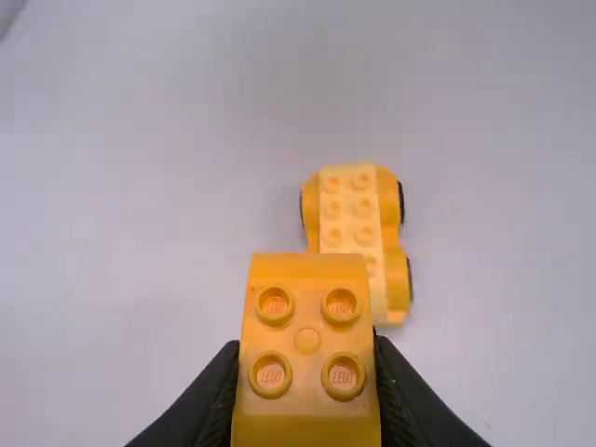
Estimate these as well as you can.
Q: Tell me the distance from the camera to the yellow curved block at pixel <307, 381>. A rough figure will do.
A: approx. 80 mm
